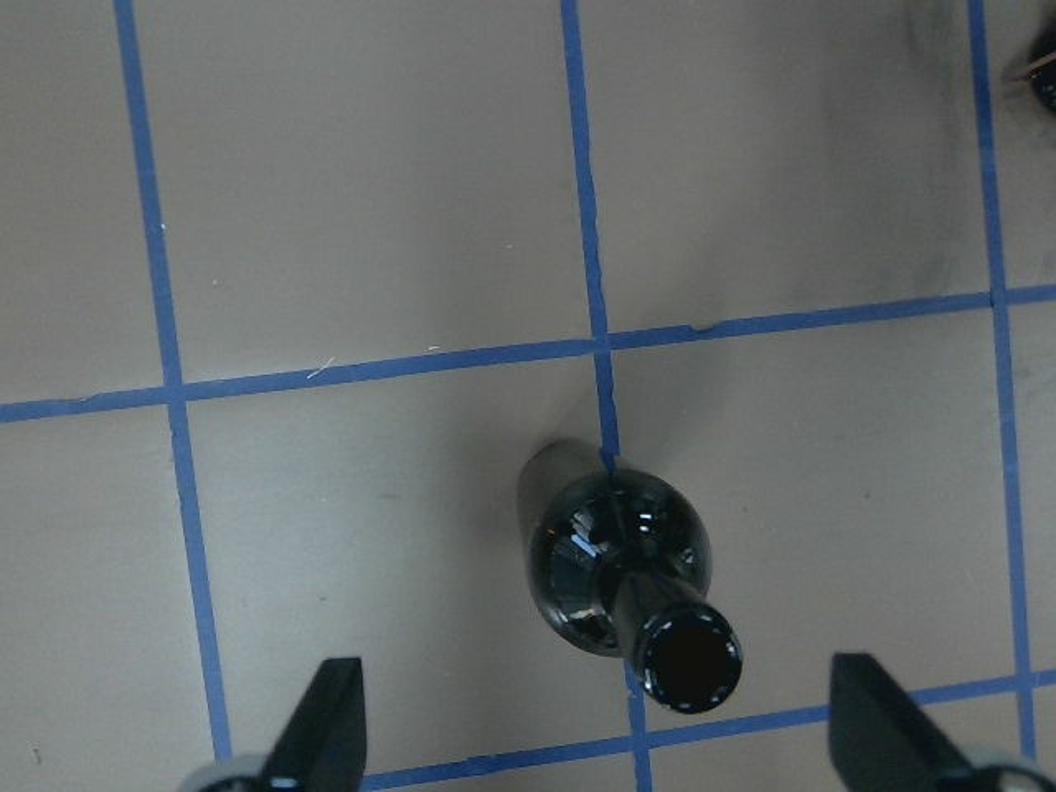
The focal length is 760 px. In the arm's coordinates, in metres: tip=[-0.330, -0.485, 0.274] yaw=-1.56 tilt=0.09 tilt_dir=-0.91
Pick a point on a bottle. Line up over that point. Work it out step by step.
Bottle: at (617, 551)
Going straight down, the gripper lands at: (541, 531)
Gap right in the image ≈ 0.026 m
Gap up in the image ≈ -0.003 m
Image right, in the arm's axes = (cos(yaw), sin(yaw)) = (cos(-1.56), sin(-1.56)) = (0.011, -1.000)
Image up, in the arm's axes = (-sin(yaw), cos(yaw)) = (1.000, 0.011)
Move = gap right × image right + gap up × image up = 0.026 × (0.011, -1.000) + (-0.003) × (1.000, 0.011) = (-0.003, -0.026) m
Goal = tip + move = (-0.330, -0.485) + (-0.003, -0.026) = (-0.333, -0.511) m
Distance to move = √((-0.003)² + (-0.026)²) = 0.026 m
Lined up already (within 0.02 m)? 0.026 ≥ 0.02, so no
